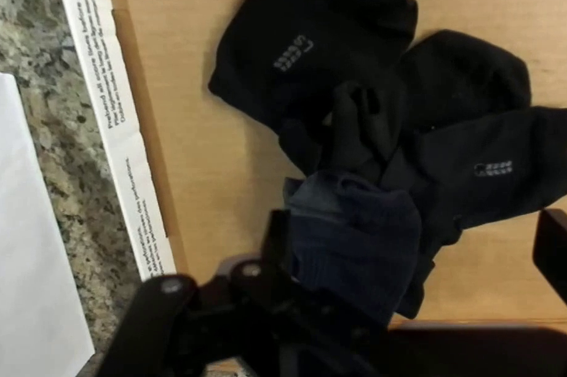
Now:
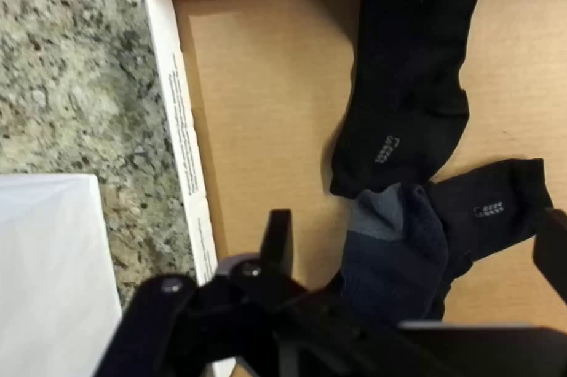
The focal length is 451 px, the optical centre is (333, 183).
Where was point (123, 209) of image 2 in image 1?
[55, 122]
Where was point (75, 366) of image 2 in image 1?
out of view
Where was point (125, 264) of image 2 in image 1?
[65, 192]
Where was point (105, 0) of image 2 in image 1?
out of view
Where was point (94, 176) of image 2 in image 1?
[11, 76]
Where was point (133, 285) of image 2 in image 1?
[74, 217]
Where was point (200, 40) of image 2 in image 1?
out of view
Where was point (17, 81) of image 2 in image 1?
out of view
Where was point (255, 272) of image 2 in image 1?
on the gripper
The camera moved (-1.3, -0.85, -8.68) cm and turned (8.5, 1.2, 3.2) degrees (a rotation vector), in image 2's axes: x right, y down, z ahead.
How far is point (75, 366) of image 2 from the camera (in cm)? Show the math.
Match in image 1: out of view, so can't triangulate
Depth ~ 34.1 cm
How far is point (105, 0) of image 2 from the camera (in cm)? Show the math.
Match in image 1: out of view, so can't triangulate
Depth ~ 33.6 cm
